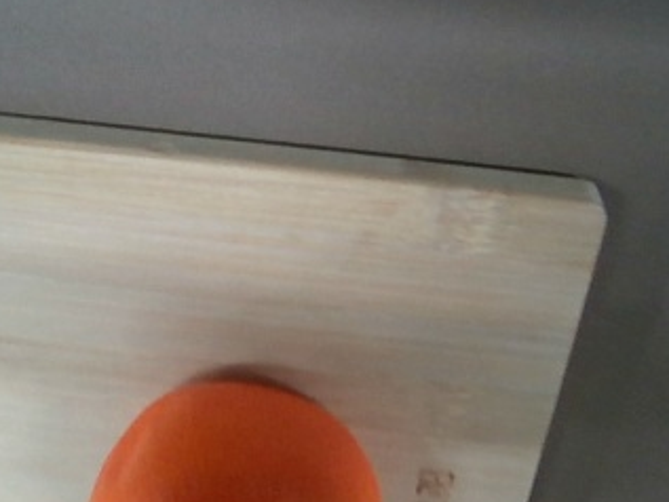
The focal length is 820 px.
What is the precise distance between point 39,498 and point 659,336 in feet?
0.62

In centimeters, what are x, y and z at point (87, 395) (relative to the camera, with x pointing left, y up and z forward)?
(6.9, -4.1, 22.6)

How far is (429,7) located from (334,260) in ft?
0.20

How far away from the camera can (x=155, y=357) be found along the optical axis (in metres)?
0.22

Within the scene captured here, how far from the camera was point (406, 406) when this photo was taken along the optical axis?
0.22m

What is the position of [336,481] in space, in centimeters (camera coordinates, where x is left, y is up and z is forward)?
(-0.1, -5.5, 18.9)

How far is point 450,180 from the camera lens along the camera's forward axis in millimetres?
192

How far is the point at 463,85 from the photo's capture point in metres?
0.19

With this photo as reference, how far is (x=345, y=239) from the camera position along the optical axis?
198 millimetres

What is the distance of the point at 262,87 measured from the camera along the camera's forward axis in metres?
0.20

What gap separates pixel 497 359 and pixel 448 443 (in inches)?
1.20

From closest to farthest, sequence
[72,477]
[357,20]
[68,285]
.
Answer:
[357,20] < [68,285] < [72,477]

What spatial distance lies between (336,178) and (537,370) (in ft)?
0.24

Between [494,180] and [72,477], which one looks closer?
[494,180]

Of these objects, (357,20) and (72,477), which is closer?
(357,20)

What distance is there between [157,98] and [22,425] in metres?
0.10

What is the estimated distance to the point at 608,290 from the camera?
211 mm

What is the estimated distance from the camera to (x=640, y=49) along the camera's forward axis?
18.5 centimetres

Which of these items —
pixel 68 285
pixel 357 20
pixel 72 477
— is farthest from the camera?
pixel 72 477

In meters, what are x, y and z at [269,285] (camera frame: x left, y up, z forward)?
(0.016, -0.009, 0.205)

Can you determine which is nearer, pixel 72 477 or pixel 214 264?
pixel 214 264

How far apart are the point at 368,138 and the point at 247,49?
0.113 feet

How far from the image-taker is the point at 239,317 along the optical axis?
21.0 centimetres
